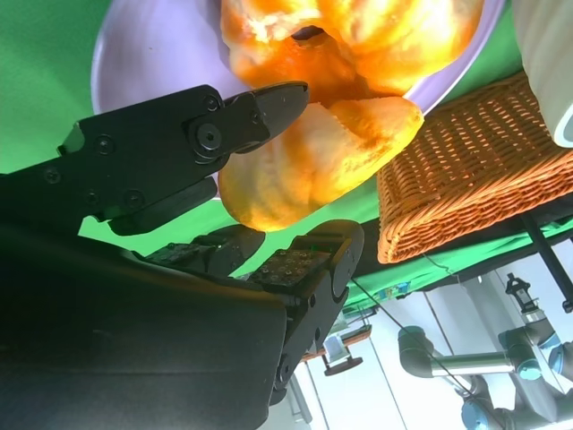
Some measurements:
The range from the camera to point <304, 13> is 13 centimeters.
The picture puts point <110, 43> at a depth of 12 centimeters.
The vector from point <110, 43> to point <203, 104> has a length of 6 centimeters.
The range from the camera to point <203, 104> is 8 centimeters.
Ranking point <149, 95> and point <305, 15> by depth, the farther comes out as point <149, 95>.
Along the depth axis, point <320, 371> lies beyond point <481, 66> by 162 centimeters.
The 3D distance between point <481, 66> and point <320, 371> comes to 188 centimeters.
